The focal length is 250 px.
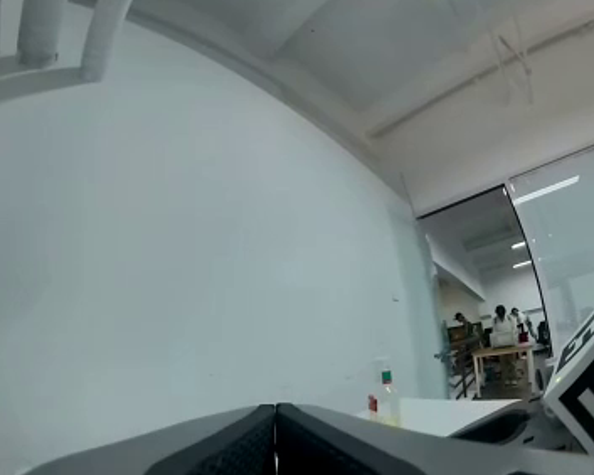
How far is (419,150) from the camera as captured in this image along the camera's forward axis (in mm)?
2669

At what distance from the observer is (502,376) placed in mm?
3285

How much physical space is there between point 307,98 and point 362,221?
3.765 feet

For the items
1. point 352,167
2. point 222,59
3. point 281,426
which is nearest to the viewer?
point 281,426

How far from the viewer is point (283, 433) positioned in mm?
83

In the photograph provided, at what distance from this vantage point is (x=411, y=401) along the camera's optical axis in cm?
71.8

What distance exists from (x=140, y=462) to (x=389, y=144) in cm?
327.9

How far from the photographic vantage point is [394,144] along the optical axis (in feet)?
9.396

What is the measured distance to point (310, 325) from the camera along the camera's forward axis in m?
0.944

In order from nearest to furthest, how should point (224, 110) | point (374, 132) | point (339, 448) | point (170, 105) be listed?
point (339, 448) → point (170, 105) → point (224, 110) → point (374, 132)

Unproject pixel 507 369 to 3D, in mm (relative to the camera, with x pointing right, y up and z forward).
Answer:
(3625, -2043, 3274)

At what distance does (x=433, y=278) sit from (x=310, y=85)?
81.45 inches

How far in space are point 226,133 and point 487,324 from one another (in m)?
5.062

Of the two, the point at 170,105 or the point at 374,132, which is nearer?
the point at 170,105

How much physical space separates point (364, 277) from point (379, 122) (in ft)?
6.925

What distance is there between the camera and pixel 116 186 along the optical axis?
610mm

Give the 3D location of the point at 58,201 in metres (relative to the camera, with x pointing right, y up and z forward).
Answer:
(-0.582, 0.116, 0.485)

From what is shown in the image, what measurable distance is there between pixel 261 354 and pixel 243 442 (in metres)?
0.749

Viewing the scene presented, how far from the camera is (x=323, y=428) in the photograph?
0.236ft

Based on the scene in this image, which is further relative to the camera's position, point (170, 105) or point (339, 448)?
point (170, 105)

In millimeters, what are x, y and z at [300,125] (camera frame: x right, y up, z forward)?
(24, 641, 1437)

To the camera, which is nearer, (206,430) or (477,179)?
(206,430)

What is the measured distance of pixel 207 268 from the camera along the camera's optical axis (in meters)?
0.726
